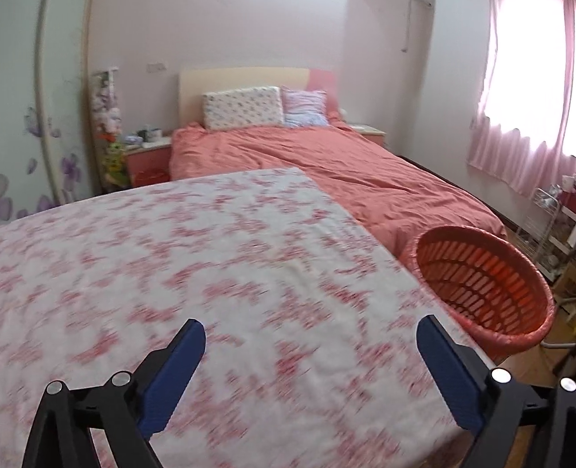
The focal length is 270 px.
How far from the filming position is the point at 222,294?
285 mm

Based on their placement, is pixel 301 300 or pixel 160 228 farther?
pixel 160 228

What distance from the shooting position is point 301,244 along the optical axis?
1.209ft

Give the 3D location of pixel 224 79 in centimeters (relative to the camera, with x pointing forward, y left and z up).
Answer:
(208.8, 58.2, 135.0)

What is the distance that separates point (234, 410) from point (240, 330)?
0.268 feet

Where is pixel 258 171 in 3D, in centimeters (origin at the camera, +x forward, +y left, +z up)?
(59.9, 6.8, 13.9)

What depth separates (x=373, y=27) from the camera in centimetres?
225.1

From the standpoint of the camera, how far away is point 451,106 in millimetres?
2367

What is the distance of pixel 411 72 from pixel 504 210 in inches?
77.41

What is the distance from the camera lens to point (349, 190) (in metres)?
1.18

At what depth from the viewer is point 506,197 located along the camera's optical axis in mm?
1963

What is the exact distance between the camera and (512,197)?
1900 millimetres

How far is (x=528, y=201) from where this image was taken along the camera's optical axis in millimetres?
1716

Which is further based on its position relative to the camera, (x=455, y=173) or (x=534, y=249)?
(x=455, y=173)

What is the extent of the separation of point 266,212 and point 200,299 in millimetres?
204

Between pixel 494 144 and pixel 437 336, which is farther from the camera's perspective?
pixel 494 144

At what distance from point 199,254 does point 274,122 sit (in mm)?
2099

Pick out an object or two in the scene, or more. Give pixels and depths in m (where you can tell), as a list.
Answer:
- pink curtains [566, 85]
- floral tablecloth [180, 276]: 0.305 m
